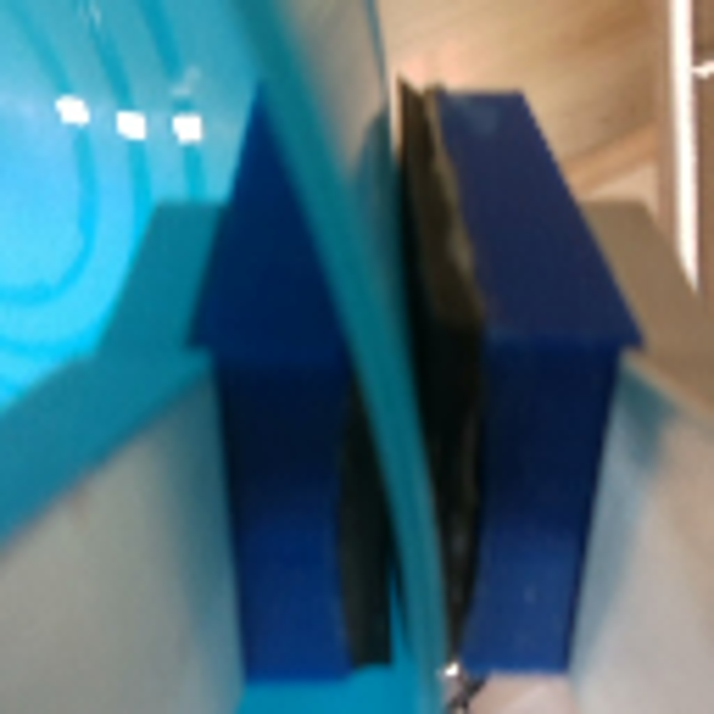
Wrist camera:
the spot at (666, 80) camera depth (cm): 61
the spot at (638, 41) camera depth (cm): 60
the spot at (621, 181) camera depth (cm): 64
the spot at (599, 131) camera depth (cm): 62
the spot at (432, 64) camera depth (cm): 58
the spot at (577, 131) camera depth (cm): 62
